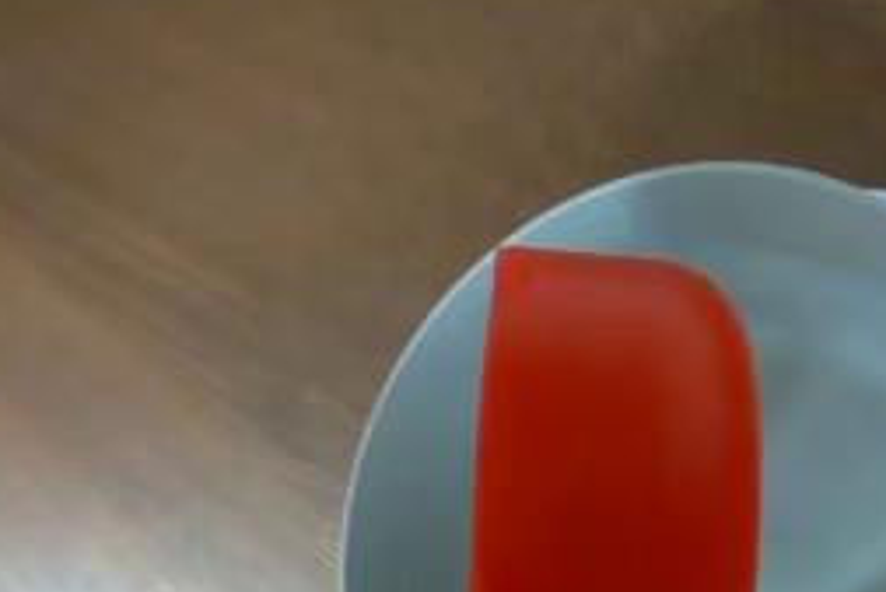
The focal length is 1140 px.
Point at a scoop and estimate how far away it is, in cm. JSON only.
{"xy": [618, 446], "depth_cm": 10.1}
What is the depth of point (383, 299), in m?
0.332
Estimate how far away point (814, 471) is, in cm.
20.7
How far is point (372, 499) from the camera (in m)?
0.208
